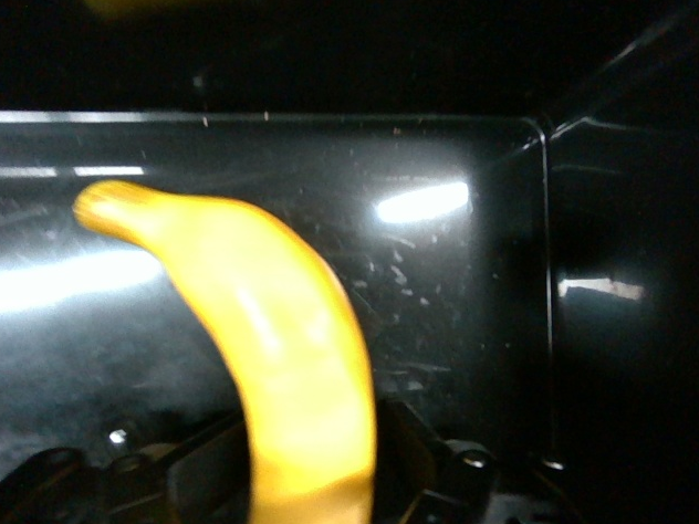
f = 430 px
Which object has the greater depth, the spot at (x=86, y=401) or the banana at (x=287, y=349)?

spot at (x=86, y=401)

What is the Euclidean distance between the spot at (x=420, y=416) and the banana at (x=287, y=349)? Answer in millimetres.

61

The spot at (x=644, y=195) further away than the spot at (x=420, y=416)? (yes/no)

no

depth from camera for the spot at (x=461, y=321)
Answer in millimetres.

151

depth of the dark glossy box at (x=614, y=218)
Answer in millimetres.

130

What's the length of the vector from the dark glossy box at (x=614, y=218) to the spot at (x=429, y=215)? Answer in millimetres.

57

